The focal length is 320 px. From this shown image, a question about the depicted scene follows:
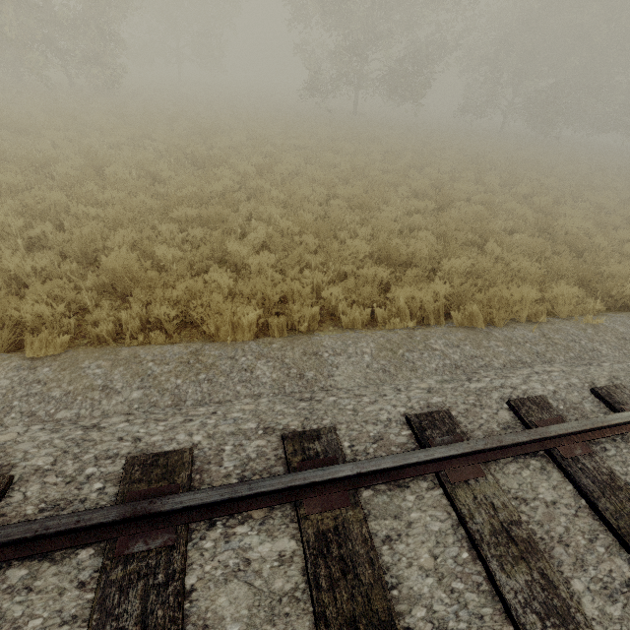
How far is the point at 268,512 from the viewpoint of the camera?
2314 mm

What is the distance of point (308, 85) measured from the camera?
2364 centimetres

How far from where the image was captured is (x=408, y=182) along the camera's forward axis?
11617mm

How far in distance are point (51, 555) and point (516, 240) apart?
10099 mm

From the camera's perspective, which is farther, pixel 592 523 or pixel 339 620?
pixel 592 523

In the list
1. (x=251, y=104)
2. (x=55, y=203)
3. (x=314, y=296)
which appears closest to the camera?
(x=314, y=296)

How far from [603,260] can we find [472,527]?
845 cm

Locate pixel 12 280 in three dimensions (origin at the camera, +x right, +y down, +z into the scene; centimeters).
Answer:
(-455, -53, 473)

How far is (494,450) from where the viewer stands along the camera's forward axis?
2.84m

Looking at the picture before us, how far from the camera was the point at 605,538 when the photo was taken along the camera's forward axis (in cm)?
244

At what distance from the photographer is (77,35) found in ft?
56.5

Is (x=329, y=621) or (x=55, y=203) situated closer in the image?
(x=329, y=621)

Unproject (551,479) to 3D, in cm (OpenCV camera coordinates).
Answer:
(209, 146, 279)

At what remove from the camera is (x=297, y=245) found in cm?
690

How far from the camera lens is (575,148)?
104 feet

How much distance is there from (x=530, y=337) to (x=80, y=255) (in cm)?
759

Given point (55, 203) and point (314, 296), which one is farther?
point (55, 203)

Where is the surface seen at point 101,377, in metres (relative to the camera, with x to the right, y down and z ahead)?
(-2.20, 0.65, 3.25)

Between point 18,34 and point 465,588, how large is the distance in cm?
2621

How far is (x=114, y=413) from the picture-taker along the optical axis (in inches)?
116

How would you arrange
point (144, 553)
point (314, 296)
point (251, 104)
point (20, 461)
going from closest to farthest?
point (144, 553) < point (20, 461) < point (314, 296) < point (251, 104)
